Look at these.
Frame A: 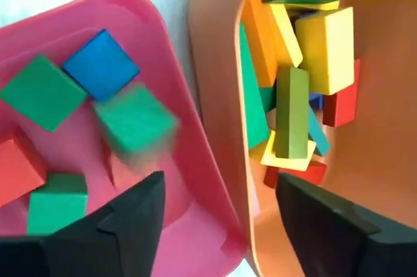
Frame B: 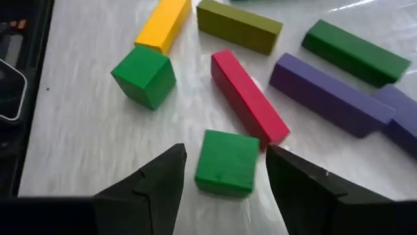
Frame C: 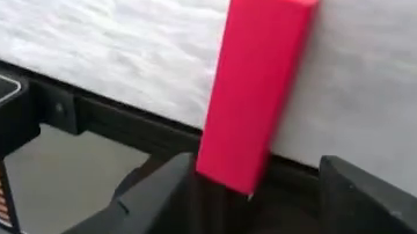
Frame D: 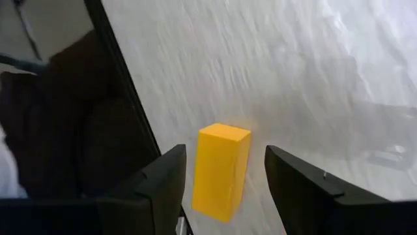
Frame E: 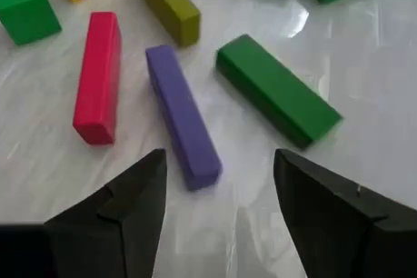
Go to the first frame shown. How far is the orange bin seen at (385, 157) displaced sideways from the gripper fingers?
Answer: Right: 17.1 cm.
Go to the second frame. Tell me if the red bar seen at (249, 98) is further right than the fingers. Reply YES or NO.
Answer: YES.
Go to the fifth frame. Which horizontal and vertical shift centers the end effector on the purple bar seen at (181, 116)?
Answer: Left: 1.4 cm, up: 0.5 cm.
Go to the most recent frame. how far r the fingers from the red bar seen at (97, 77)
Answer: 8.2 cm.
